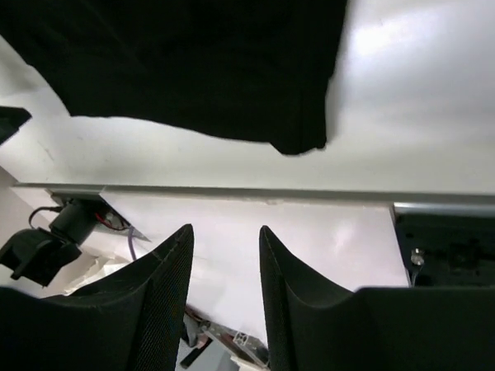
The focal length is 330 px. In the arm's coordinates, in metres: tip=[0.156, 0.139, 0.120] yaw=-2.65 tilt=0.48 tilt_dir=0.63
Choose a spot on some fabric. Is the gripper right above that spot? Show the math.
Fabric: pixel (229, 66)
Where the gripper would land: (307, 100)
Offset right in the image ≈ -0.052 m
Offset up in the image ≈ 0.012 m
Image right, in the arm's axes = (cos(yaw), sin(yaw)) = (cos(-2.65), sin(-2.65)) = (-0.882, -0.472)
Image up, in the arm's axes = (-sin(yaw), cos(yaw)) = (0.472, -0.882)
Move = offset right × image right + offset up × image up = -0.052 × (-0.882, -0.472) + 0.012 × (0.472, -0.882) = (0.052, 0.014) m
New position = tip + move = (0.156, 0.139) + (0.052, 0.014) = (0.208, 0.153) m
Length of the move = √(0.052² + 0.014²) = 0.054 m
Lined up (within 0.02 m)? 0.054 ≥ 0.02, so no
